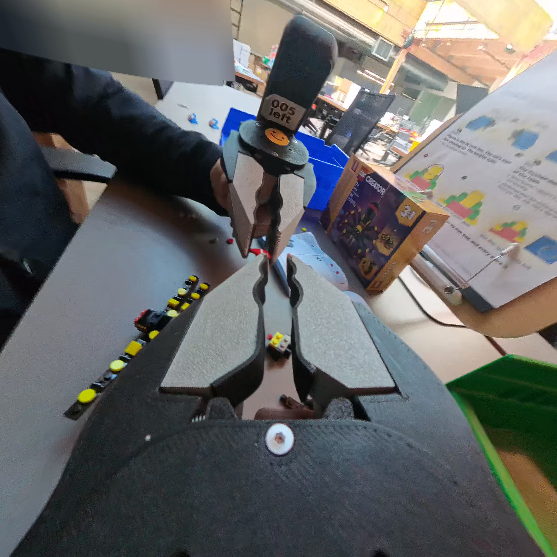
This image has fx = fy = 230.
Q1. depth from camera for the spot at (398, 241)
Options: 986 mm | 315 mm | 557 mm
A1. 315 mm

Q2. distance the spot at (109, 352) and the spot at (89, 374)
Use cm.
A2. 1.9 cm

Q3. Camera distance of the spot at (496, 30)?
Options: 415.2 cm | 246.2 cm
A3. 415.2 cm

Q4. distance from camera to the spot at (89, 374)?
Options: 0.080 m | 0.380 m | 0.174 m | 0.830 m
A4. 0.174 m

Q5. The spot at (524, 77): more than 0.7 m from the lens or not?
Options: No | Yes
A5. No

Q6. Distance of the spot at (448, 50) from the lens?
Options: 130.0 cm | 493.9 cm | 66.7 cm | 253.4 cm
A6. 493.9 cm

